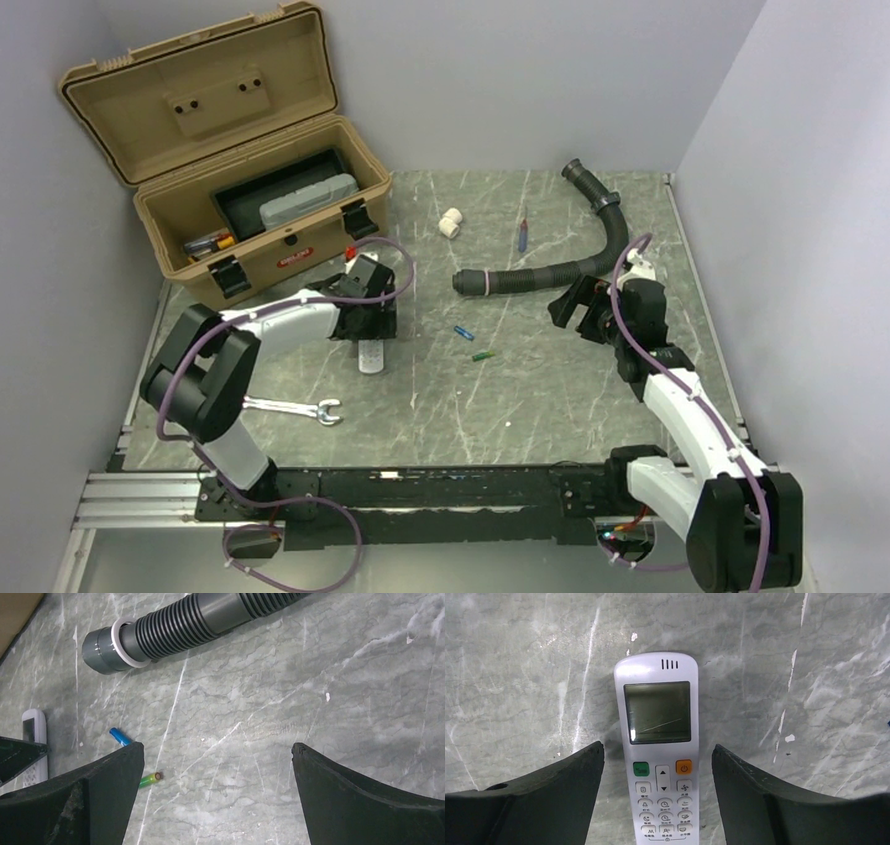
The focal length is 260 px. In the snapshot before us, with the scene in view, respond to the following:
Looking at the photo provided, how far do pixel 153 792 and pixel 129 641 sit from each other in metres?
0.170

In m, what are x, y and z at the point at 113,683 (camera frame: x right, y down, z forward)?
(-0.143, -0.046, 0.342)

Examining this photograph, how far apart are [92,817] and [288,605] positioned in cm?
22.6

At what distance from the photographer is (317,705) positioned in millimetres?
222

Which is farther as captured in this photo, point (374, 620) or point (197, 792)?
point (197, 792)

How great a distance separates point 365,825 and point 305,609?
0.208 meters

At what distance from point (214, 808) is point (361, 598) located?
0.234 meters

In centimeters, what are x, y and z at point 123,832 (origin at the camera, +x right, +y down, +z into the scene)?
(-4.5, 5.1, 11.9)

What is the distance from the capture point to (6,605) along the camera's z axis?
400 mm

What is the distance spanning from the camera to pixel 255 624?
25.1 centimetres

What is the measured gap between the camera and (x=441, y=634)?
0.183 metres

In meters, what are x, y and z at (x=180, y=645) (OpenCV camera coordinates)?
(-0.042, -0.073, 0.256)

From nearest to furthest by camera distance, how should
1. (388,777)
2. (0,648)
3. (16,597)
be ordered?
(388,777) → (16,597) → (0,648)

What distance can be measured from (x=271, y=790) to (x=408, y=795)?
0.567ft

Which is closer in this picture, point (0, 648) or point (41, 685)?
point (41, 685)

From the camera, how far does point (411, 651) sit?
19.1 cm

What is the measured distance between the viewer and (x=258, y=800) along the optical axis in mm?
244

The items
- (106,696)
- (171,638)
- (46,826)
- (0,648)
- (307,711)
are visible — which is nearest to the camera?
(46,826)

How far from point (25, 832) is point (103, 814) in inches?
1.57

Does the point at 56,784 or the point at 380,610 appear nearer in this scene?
the point at 56,784

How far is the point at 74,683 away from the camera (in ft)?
1.254

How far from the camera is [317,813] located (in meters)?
0.106

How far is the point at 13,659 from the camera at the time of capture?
1.531ft
